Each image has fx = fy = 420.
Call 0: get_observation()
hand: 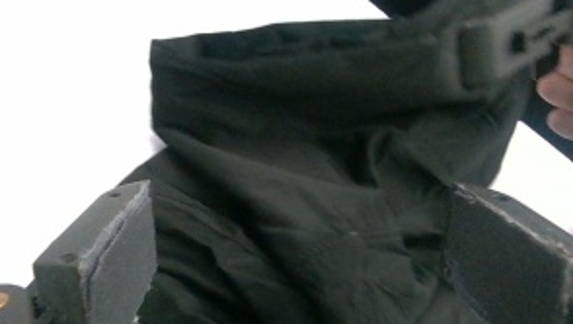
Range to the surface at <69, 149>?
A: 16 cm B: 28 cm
A
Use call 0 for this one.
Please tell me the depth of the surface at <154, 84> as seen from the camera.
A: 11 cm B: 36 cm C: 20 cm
C
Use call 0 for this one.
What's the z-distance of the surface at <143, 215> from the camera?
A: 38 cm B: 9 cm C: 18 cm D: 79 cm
B
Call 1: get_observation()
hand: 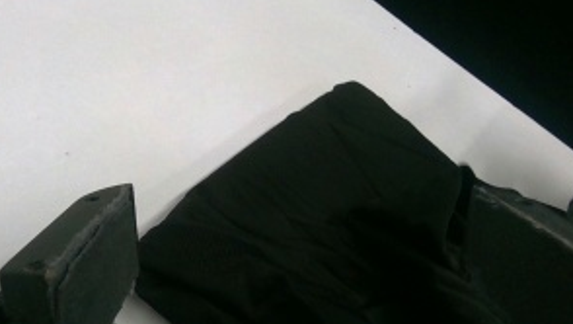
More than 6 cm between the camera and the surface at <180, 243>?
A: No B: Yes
B
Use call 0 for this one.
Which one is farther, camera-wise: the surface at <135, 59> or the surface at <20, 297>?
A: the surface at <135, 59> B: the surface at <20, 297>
A
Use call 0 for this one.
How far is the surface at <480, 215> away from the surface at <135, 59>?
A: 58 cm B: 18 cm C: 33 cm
B
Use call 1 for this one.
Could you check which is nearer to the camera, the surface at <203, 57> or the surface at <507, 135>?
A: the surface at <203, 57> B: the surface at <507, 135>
A
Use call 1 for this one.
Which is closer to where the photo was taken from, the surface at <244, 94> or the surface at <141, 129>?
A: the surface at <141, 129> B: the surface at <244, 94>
A
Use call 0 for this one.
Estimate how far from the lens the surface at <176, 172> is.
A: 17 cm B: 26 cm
A
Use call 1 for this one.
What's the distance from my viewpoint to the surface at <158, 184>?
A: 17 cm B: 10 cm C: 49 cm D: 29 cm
A
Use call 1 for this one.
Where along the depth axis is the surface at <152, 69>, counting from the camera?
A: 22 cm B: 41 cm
A
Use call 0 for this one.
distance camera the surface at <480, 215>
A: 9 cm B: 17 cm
A
